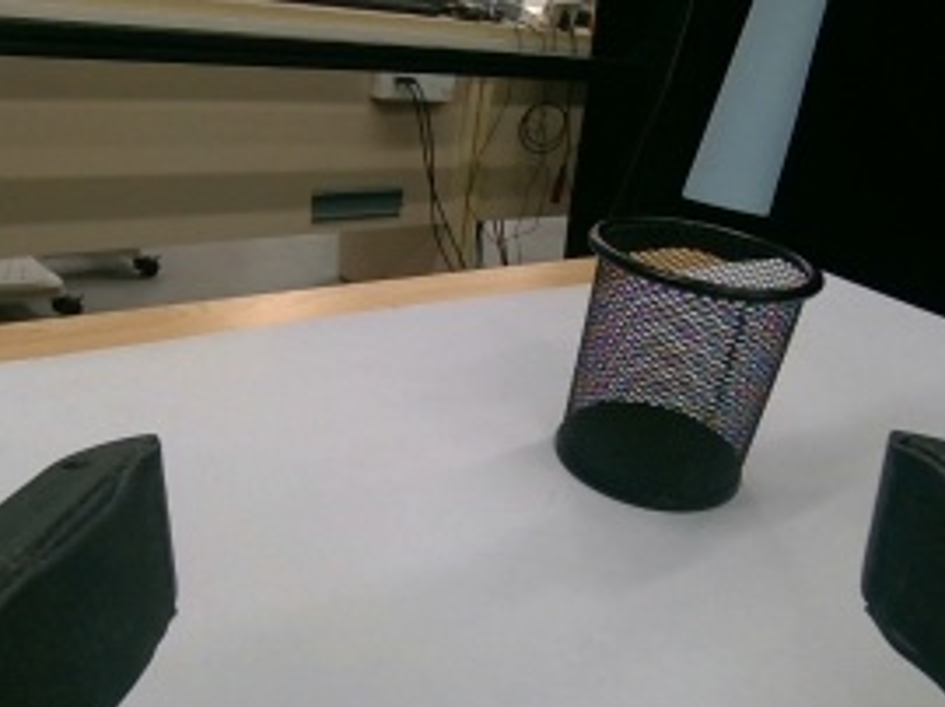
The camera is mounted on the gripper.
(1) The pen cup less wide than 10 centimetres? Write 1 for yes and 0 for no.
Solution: 1
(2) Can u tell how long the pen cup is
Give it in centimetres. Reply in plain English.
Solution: About 12.6 centimetres.
